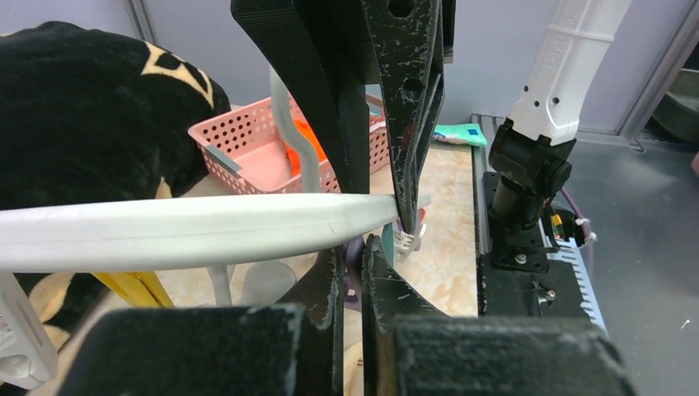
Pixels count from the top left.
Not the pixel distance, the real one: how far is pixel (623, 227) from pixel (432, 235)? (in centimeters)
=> 27.8 centimetres
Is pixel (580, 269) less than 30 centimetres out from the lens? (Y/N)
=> N
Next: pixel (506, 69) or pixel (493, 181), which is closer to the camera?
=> pixel (493, 181)
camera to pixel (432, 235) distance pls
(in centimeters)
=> 49.0 centimetres
